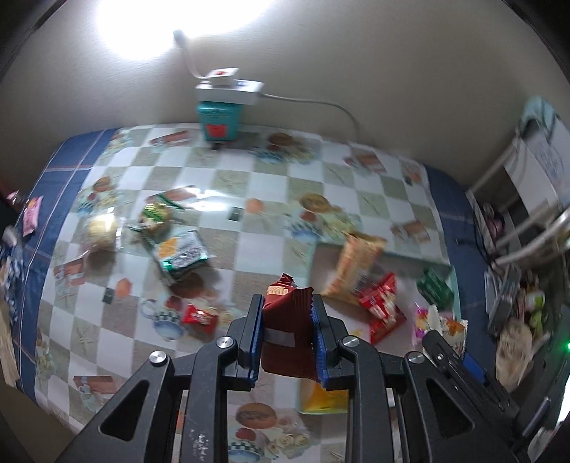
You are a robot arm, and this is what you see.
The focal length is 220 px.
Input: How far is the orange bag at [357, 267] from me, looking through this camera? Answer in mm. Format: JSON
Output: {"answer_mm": 266}
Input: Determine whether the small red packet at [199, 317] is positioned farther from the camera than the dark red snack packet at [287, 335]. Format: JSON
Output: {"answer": true}
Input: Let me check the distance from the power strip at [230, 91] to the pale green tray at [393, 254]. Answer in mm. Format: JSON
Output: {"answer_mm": 383}
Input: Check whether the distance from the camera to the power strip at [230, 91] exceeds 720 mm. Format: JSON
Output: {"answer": false}
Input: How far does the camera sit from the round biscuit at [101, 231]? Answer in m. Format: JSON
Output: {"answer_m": 0.246}
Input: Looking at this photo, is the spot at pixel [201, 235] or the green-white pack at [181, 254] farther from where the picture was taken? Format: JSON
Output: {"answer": "spot at pixel [201, 235]"}
